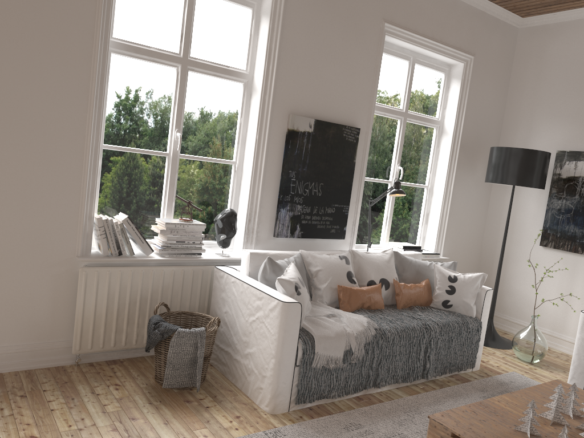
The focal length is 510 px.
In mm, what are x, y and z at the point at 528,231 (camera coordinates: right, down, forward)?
(2307, 125, 4935)

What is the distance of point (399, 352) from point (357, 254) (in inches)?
31.4

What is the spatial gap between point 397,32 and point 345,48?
600 millimetres

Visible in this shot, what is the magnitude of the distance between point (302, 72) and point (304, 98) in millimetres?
192

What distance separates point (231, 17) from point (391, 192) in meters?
1.82

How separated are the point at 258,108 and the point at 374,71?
1120 millimetres

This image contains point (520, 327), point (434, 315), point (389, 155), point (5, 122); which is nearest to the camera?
point (5, 122)

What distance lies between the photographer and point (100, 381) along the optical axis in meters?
2.89

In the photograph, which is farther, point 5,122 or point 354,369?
point 354,369

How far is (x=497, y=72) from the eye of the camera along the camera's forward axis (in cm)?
502

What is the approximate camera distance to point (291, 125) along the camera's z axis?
3674 millimetres

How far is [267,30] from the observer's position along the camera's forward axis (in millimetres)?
3536

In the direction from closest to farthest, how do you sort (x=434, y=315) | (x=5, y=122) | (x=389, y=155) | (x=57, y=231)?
(x=5, y=122), (x=57, y=231), (x=434, y=315), (x=389, y=155)

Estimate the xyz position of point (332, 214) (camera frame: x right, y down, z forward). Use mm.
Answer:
(325, -39, 4030)

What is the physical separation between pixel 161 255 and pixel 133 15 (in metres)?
1.53

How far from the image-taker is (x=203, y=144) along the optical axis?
3.57 meters

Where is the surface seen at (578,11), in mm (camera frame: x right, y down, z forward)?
(2599, -1885, 4586)

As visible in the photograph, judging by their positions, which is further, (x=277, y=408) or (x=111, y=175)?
(x=111, y=175)

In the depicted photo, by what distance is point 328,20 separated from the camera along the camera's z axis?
3765 millimetres

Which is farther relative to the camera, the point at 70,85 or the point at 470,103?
the point at 470,103

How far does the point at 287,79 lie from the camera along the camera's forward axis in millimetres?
3641

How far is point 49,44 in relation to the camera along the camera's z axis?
274 centimetres

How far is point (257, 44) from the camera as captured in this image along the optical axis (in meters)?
3.64
